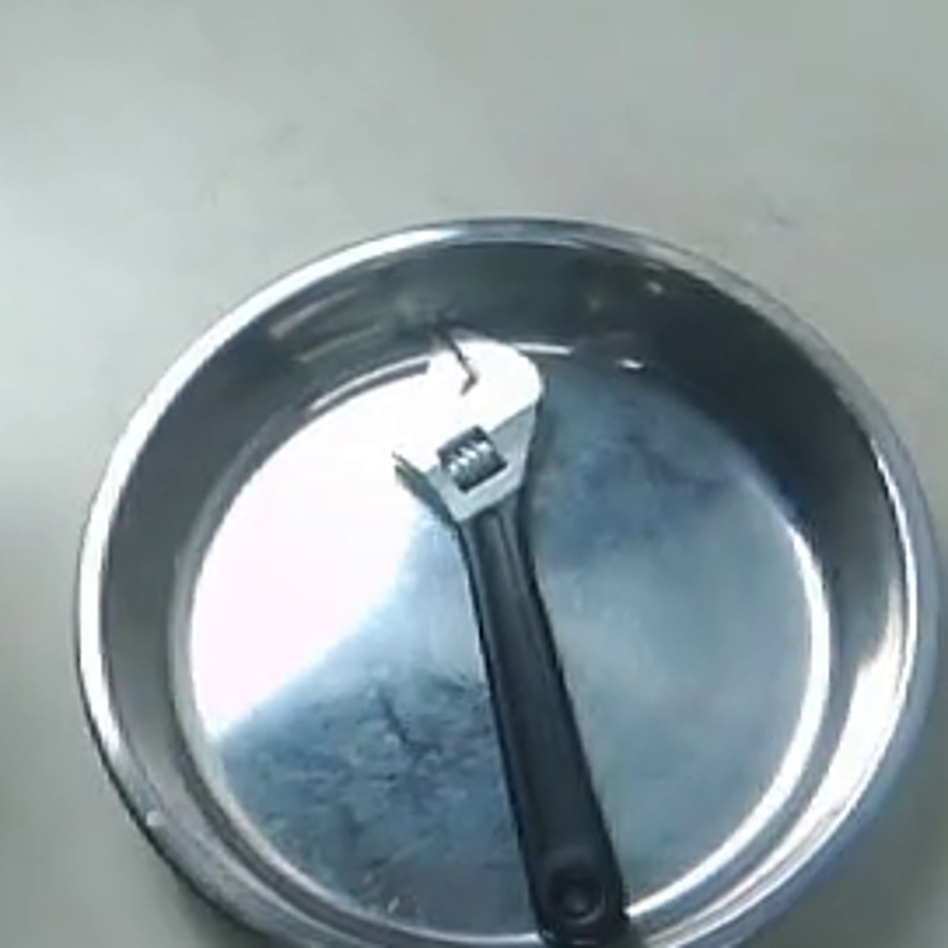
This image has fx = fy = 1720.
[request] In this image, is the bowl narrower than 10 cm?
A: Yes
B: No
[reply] B: No
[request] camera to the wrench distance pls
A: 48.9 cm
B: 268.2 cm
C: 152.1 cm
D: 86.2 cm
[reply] A: 48.9 cm
